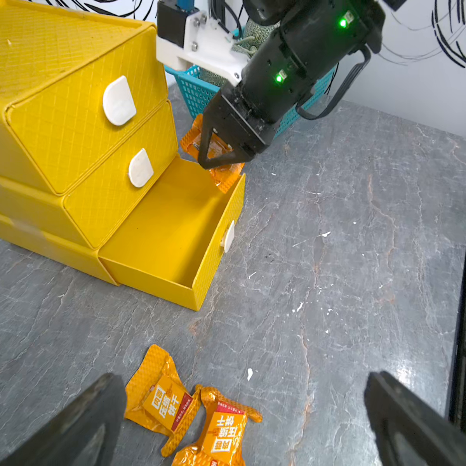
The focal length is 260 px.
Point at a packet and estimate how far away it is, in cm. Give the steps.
Position in the image: (162, 406)
Edges: (129, 381), (192, 420)
Apparent size = sqrt((192 - 129)^2 + (420 - 381)^2) = 74 px
Real size ≈ 7.8 cm
Depth = focal length * real size / apparent size = 260 * 7.8 / 74 = 27.4 cm
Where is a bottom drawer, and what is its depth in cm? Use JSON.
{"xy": [162, 253], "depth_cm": 37.0}
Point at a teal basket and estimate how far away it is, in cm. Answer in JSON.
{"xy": [198, 91], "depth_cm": 48.9}
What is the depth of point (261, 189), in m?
0.46
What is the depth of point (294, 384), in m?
0.28
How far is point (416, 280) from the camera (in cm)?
35.9
